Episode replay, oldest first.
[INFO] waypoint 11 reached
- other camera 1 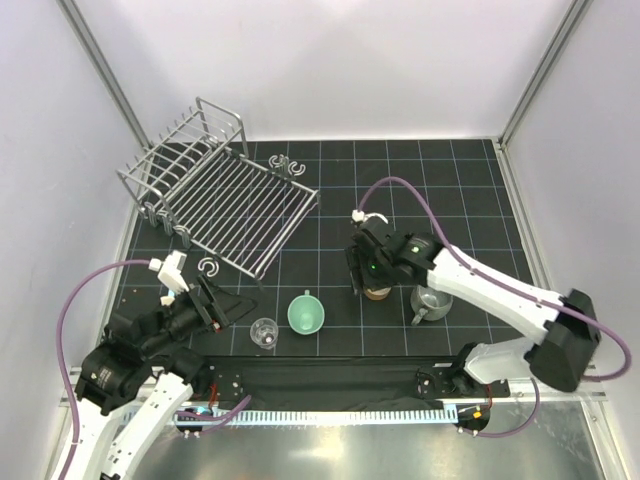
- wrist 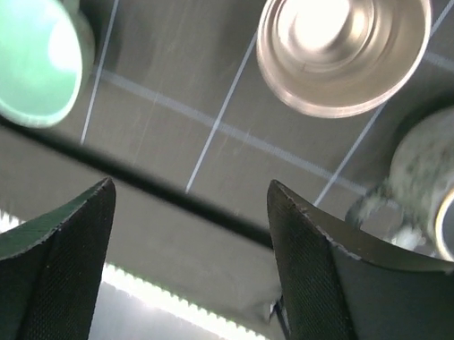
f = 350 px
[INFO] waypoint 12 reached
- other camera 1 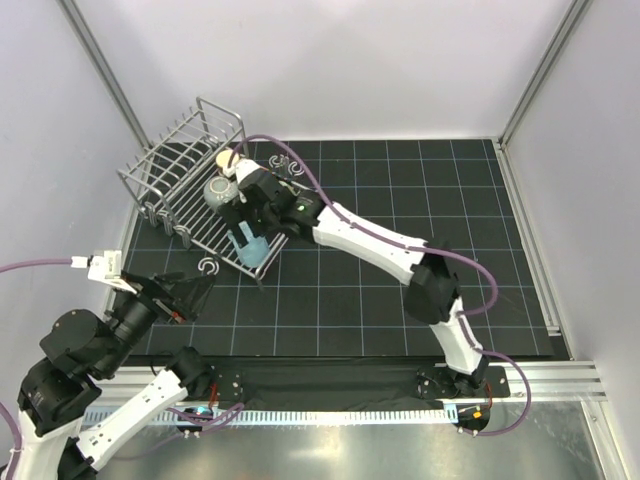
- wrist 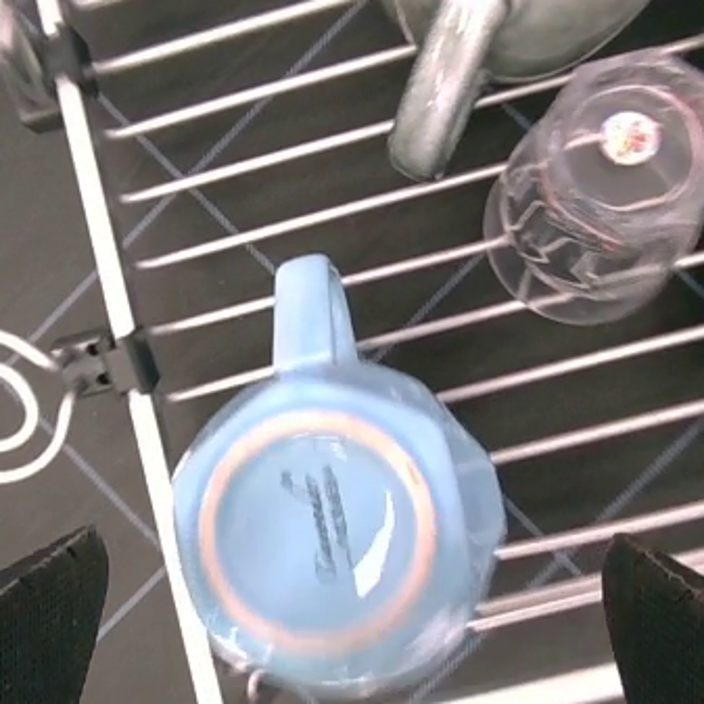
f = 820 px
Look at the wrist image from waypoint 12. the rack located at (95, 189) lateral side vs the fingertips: left
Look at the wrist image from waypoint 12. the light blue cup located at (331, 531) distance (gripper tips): 0.4 inches
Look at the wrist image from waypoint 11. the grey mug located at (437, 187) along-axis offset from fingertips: 0.8 inches
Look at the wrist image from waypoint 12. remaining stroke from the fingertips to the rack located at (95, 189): 5.7 inches
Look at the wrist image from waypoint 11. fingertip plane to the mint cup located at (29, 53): 6.0 inches
